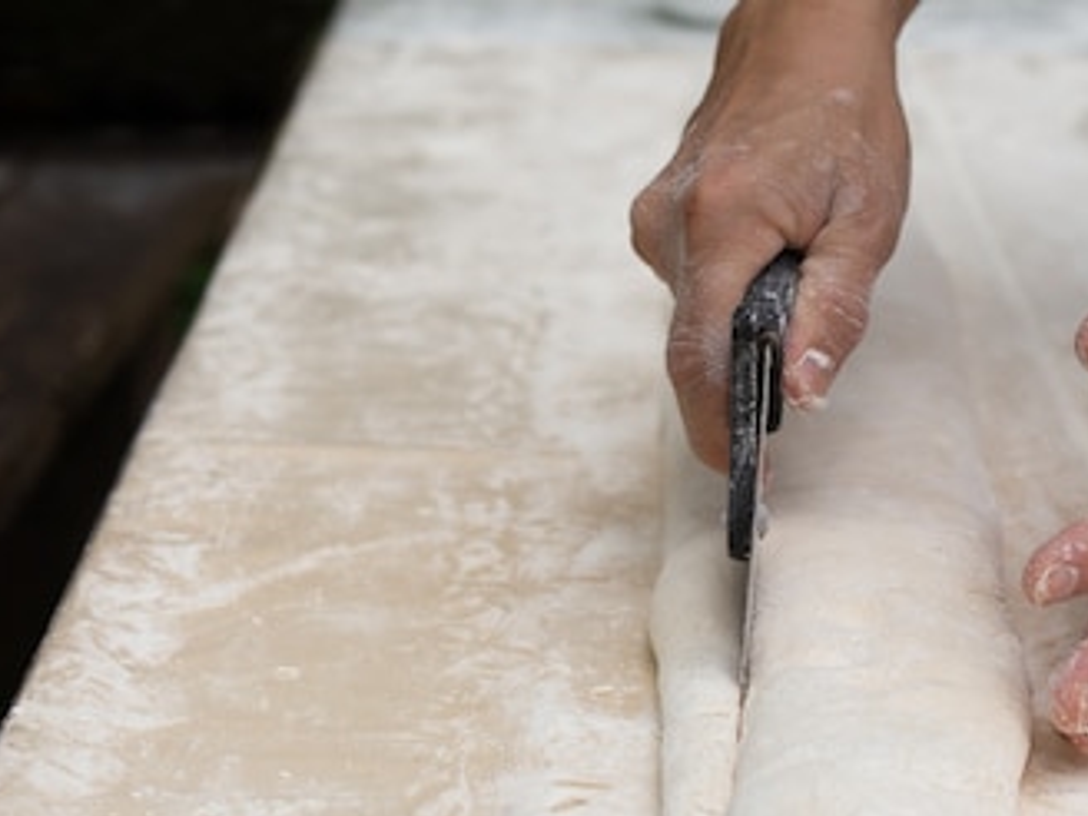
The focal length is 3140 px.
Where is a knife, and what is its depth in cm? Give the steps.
Pixel: (754, 419)
Endpoints: (741, 688), (771, 260)
Size in pixels = √((771 - 741)² + (688 - 260)²) = 429 px
Physical size ≈ 15.4 cm
Depth = focal length · physical size / size in pixels = 3140 · 15.4 / 429 = 112.7 cm
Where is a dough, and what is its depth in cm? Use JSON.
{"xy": [860, 728], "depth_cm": 108.7}
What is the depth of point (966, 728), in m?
1.101
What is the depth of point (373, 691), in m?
1.170
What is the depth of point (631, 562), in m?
1.272
